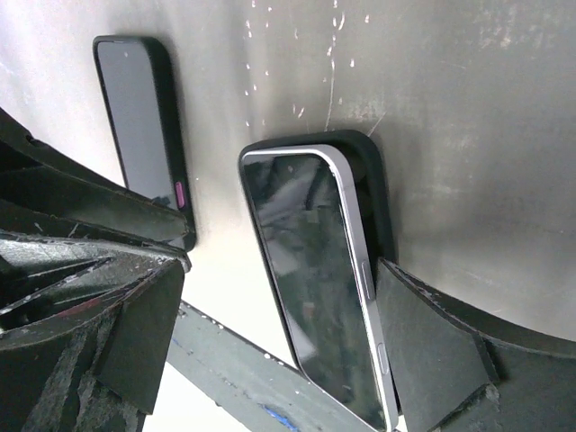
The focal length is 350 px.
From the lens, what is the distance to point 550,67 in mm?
99

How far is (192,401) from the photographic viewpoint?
0.413m

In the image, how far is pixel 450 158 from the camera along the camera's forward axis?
127 millimetres

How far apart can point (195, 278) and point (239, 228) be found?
9.4 centimetres

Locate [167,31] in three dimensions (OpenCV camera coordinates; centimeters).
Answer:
(-6.8, -10.7, 19.9)

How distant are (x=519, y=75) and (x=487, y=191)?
0.038 meters

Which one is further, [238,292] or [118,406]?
[238,292]

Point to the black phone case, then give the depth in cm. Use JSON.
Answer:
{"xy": [371, 171], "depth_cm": 13.5}

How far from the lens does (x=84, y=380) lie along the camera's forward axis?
2.92 inches

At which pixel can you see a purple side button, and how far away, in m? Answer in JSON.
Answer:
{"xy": [180, 194], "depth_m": 0.243}

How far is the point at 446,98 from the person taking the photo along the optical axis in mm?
120

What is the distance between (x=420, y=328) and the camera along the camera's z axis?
0.327 ft

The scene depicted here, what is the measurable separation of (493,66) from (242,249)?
17.2 cm

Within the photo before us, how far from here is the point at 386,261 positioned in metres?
0.140

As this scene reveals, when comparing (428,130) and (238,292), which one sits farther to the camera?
(238,292)

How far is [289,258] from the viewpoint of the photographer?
172mm

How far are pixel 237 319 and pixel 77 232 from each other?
0.158 m

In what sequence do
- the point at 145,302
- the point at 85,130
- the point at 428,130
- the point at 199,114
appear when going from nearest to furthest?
the point at 145,302 → the point at 428,130 → the point at 199,114 → the point at 85,130

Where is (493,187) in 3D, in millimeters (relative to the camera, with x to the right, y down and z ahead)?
(71, -11, 121)
